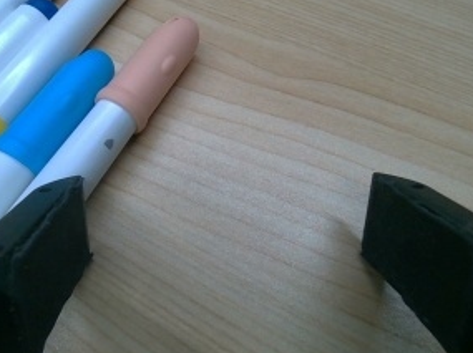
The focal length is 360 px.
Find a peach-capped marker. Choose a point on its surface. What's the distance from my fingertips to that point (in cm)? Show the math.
Where the fingertips would meet: at (223, 190), depth ≈ 11.2 cm
Peach-capped marker: at (130, 96), depth ≈ 10.9 cm
Forward = object depth − fingertip depth = 10.9 − 11.2 = -0.3 cm
Right of the fingertips ≈ -2.9 cm
Down from the fingertips ≈ -2.8 cm
Distance = √(forward² + right² + down²) = √((-0.3)² + (-2.9)² + (-2.8)²) = 4.0 cm
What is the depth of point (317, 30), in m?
0.144
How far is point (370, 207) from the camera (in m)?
0.084
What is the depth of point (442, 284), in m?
0.064
